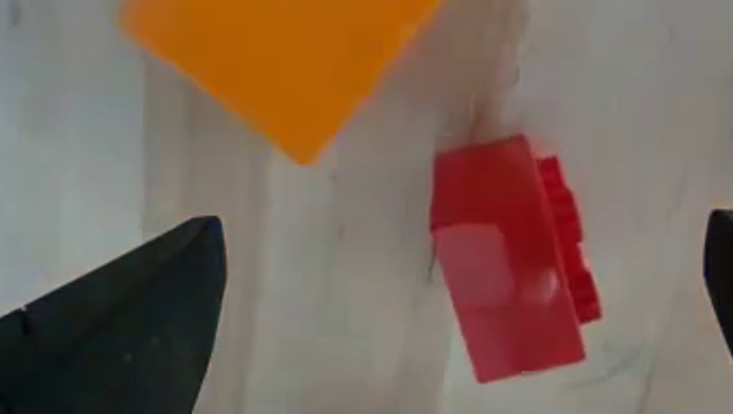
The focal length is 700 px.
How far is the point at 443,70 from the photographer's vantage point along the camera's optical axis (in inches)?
5.31

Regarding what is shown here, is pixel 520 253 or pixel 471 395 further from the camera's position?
pixel 471 395

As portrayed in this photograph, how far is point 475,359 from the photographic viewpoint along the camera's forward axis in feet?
0.403

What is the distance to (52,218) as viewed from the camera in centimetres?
16.0

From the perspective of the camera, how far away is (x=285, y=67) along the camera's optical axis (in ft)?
0.349

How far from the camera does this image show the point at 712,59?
127 mm

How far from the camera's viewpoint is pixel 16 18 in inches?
5.59

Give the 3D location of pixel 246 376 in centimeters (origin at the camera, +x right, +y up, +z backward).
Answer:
(-2.7, -3.9, -17.1)

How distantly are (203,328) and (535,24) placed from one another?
0.080 metres

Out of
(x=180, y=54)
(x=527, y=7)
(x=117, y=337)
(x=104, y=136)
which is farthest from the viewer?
(x=104, y=136)

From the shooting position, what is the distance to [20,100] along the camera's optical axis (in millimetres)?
149

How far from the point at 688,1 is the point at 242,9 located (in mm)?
81

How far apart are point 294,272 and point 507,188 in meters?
0.059

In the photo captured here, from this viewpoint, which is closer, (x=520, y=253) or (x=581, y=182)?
(x=520, y=253)

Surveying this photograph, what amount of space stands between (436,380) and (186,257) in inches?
3.48

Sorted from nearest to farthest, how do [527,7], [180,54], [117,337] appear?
[117,337], [180,54], [527,7]

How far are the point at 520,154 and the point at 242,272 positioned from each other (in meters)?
0.068

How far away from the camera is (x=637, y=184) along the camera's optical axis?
0.457 ft

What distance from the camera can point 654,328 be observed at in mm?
152

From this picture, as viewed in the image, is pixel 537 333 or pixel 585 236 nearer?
pixel 537 333

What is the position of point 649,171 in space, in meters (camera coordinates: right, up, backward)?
(0.057, 0.007, -0.138)

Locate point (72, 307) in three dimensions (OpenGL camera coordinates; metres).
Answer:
(-0.031, -0.010, -0.078)

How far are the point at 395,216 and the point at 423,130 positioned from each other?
0.020 meters
